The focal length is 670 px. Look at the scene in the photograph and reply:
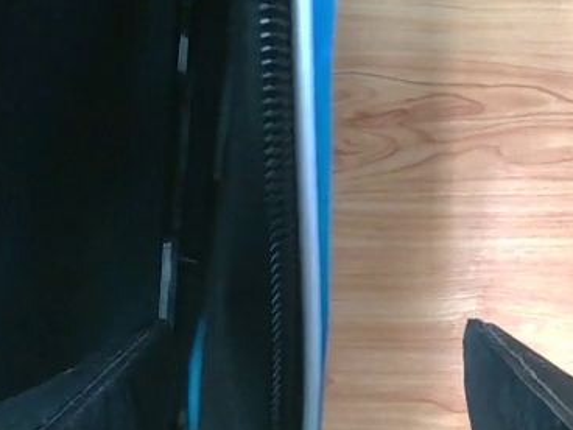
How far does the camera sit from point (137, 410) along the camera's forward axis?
0.117m

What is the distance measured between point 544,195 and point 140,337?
195mm

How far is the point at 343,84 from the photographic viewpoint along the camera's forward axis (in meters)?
0.280

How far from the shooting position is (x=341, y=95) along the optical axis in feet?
0.920

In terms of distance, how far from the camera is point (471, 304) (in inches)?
10.93

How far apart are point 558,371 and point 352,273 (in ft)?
0.592

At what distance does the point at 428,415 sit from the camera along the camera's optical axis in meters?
0.285

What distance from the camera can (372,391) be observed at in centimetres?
28.9

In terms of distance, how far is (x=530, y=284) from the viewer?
0.272m

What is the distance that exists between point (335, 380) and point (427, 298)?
55 millimetres

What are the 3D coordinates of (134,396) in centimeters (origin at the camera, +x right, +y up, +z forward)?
(-2.6, -3.2, 11.5)

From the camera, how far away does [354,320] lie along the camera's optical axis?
28.7 centimetres

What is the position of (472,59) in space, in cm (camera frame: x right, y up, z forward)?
(7.5, 6.2, 26.9)

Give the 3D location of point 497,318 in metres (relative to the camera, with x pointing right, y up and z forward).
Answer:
(0.089, -0.044, 0.276)

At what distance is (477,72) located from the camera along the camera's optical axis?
0.884ft

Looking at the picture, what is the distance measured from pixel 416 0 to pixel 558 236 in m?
0.111

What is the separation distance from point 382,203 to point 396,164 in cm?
1.7
